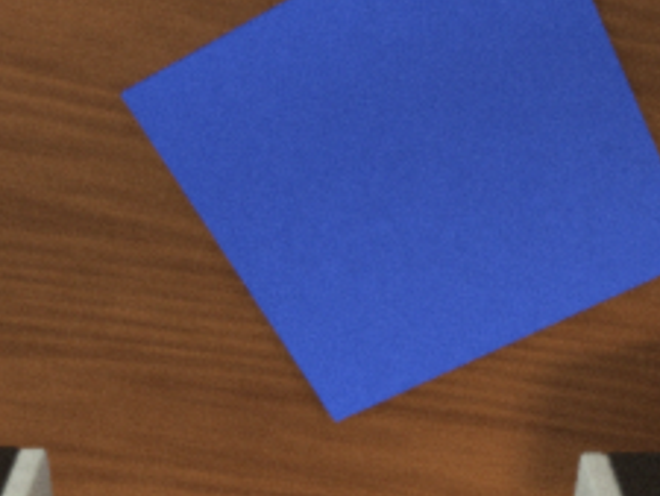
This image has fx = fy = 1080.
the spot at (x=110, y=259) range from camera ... 8.7 inches
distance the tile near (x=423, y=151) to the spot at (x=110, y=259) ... 2.7 inches
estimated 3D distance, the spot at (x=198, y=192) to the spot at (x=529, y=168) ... 2.5 inches
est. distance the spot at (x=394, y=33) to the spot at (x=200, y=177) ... 1.8 inches
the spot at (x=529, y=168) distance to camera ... 8.2 inches
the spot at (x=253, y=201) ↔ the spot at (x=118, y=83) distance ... 1.3 inches
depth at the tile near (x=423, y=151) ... 8.2 inches
